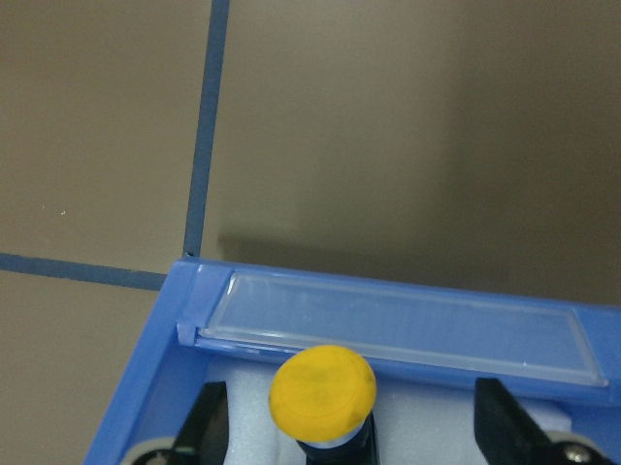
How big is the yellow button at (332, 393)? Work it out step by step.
Real size ≈ 3.6 cm
Edges: (270, 393), (375, 393)
Size in pixels = 375 - 270 = 105 px
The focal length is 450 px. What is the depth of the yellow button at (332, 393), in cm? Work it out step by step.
Depth = focal length * real size / size in pixels = 450 * 3.6 / 105 = 15.4 cm
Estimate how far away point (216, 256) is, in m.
0.25
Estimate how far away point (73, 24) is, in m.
0.25
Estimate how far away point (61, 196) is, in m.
0.26
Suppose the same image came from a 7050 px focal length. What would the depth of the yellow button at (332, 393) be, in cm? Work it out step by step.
Depth = focal length * real size / size in pixels = 7050 * 3.6 / 105 = 241.7 cm
